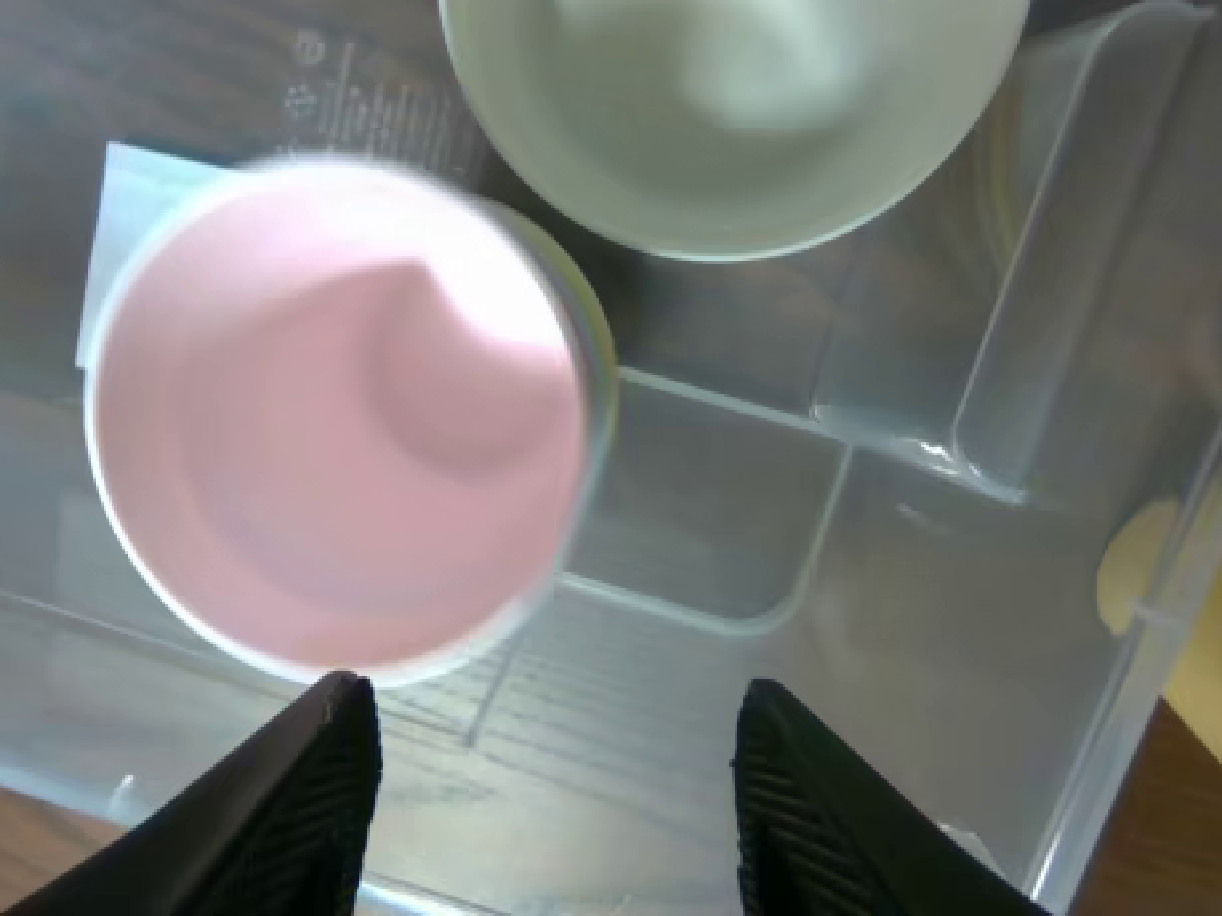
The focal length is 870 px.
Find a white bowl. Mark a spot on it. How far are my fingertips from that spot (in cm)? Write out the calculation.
Where the fingertips would meet: at (544, 750), depth ≈ 9.5 cm
White bowl: at (722, 99), depth ≈ 22.1 cm
Forward = object depth - fingertip depth = 22.1 - 9.5 = 12.6 cm
Right of the fingertips ≈ 4.6 cm
Down from the fingertips ≈ -12.0 cm
Straight-line distance = √(forward² + right² + down²) = √(12.6² + 4.6² + (-12.0)²) = 18.0 cm
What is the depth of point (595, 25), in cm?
22.0
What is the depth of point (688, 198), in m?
0.212
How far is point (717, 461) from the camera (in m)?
0.259
